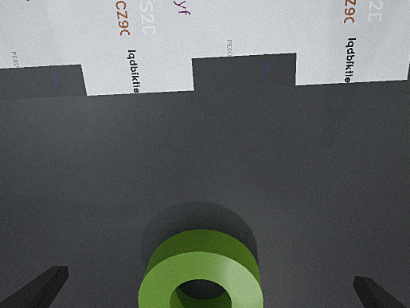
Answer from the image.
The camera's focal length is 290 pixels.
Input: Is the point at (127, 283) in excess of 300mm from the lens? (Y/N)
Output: N
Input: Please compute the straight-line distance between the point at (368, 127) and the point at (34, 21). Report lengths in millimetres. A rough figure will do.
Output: 156mm
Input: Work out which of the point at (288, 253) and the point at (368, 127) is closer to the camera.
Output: the point at (368, 127)
